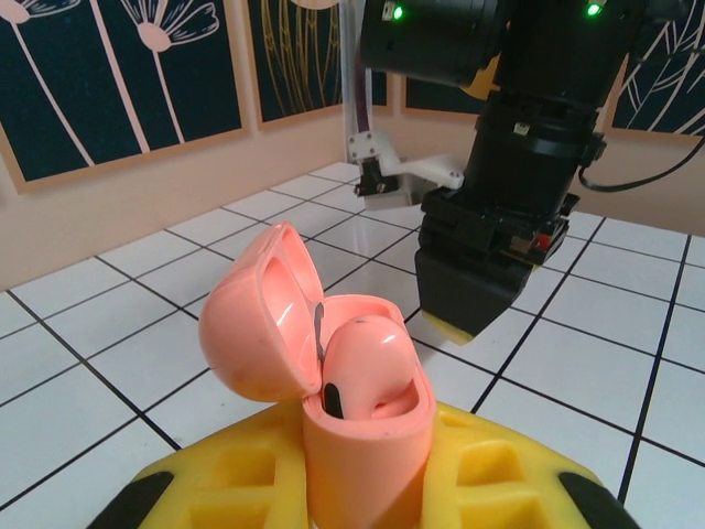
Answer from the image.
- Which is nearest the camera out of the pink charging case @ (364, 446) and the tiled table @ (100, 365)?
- the pink charging case
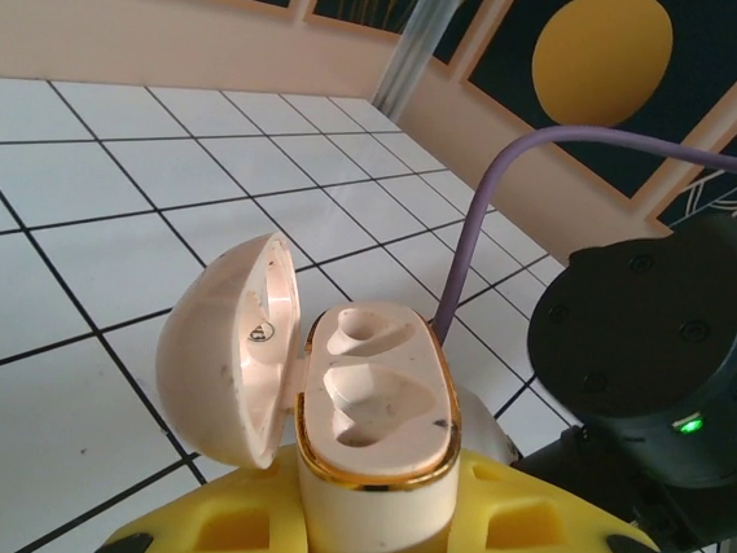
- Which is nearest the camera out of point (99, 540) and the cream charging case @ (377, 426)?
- the cream charging case @ (377, 426)
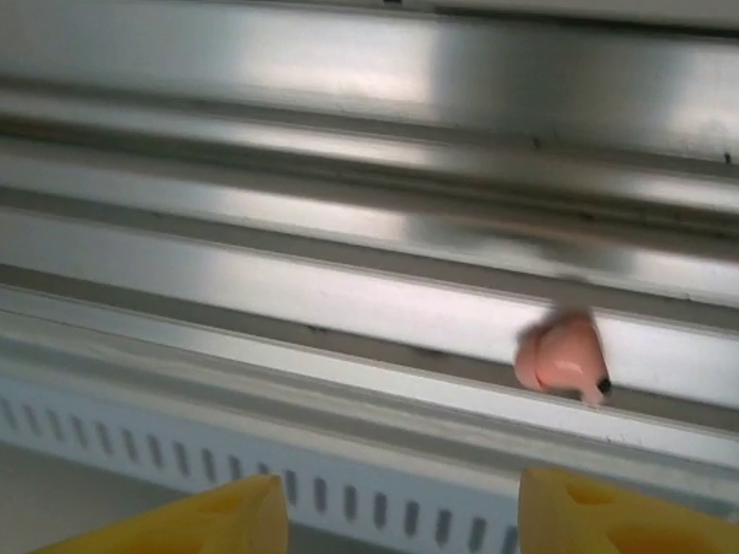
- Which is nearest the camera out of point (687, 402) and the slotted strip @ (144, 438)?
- point (687, 402)
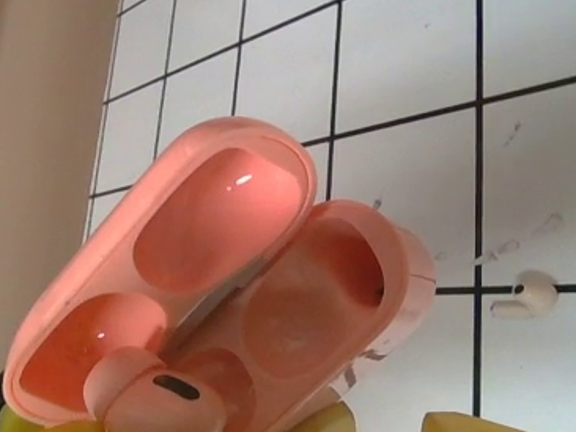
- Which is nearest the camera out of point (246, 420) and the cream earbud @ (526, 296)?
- point (246, 420)
